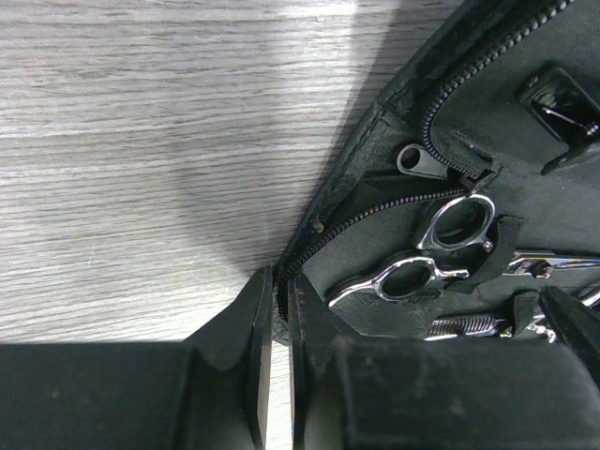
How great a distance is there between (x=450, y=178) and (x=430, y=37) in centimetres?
4.5

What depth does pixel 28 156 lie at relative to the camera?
0.321 feet

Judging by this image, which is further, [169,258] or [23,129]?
[169,258]

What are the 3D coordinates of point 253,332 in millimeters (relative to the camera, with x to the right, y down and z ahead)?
(-10, 23, 87)

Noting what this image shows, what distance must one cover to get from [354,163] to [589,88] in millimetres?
61

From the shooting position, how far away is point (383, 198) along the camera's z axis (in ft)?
0.435

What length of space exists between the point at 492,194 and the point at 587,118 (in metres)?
0.046

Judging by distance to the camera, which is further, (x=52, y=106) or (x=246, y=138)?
(x=246, y=138)

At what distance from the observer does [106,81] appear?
9.3cm

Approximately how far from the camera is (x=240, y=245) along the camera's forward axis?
0.137 metres

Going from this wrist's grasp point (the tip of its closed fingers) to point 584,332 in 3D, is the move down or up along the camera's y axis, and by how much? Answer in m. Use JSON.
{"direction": "down", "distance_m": 0.020}

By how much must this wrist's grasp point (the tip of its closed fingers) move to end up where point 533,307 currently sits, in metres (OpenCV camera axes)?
(0.125, 0.022, 0.056)

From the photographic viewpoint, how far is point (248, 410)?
7.4 centimetres

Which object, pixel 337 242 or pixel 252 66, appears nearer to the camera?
pixel 252 66

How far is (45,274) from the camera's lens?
0.394 feet

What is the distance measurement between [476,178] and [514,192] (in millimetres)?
30

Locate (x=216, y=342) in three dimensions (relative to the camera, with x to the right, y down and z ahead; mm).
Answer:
(-16, 23, 78)

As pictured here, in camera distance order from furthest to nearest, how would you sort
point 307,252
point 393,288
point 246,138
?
point 393,288 → point 307,252 → point 246,138

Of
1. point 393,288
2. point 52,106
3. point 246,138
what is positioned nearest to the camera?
point 52,106

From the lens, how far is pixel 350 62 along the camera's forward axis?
10.9 cm

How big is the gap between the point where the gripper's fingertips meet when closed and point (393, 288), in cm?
4.8

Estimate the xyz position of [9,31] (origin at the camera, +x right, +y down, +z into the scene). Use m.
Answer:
(-0.061, -0.041, 0.082)

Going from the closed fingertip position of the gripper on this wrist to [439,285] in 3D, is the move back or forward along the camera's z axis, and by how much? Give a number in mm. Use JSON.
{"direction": "forward", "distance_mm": 24}

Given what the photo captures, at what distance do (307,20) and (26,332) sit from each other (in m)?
0.132

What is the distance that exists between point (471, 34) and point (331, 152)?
0.156ft

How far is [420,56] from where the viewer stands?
105mm

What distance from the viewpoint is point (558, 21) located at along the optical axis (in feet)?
0.312
